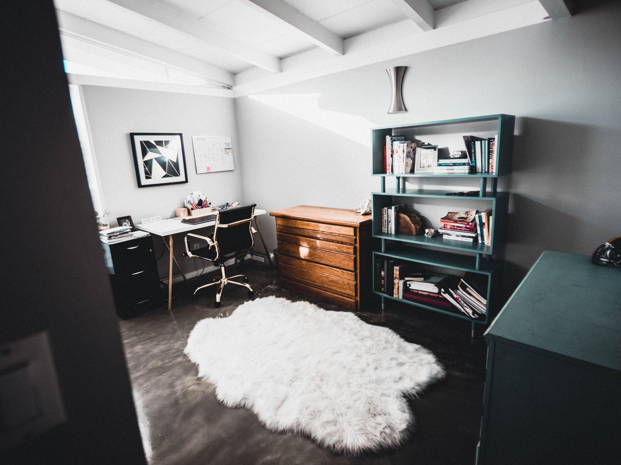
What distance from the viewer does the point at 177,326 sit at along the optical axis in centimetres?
300

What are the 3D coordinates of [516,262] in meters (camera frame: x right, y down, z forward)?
(1.64, 0.24, 2.68)

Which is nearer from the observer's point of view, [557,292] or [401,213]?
[557,292]

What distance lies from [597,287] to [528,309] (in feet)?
1.60

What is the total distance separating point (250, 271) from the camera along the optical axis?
4.35 metres

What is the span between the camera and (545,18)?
2.27 meters

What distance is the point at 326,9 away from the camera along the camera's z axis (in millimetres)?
2703

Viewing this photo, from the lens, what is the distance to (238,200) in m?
4.73

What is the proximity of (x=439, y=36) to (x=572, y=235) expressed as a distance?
5.99ft

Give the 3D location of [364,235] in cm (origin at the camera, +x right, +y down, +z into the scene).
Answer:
(50, 3, 307)

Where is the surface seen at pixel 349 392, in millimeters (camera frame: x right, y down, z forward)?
(240, 981, 2046)

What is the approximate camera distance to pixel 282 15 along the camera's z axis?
8.50 ft

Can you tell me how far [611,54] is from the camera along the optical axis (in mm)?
2122

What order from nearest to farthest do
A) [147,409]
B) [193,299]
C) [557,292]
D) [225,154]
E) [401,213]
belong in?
[557,292], [147,409], [401,213], [193,299], [225,154]

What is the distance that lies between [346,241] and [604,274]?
1.78 meters

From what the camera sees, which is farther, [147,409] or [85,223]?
[147,409]

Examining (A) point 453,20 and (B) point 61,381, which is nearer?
(B) point 61,381

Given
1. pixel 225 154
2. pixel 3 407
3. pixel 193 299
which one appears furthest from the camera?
pixel 225 154

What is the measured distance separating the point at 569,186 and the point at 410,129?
1260 mm

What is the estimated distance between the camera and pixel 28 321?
0.40 meters

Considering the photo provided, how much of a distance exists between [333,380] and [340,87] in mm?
2732

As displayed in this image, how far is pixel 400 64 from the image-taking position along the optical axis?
2.94m

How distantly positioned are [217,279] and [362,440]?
2836mm
